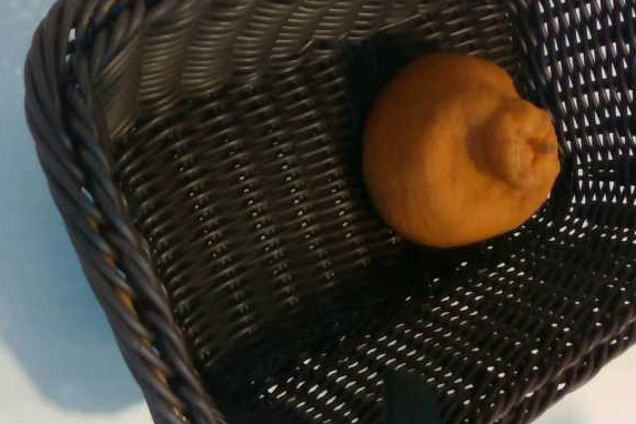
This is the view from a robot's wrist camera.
Prompt: will need to grip the orange, how wide is it
A rough figure will do. Reply in plain English.
Response: Looks like 63 mm.

Prompt: What's the distance from my viewpoint to the orange? A rough figure will do. Reply in plain English.
Response: Depth: 174 mm.

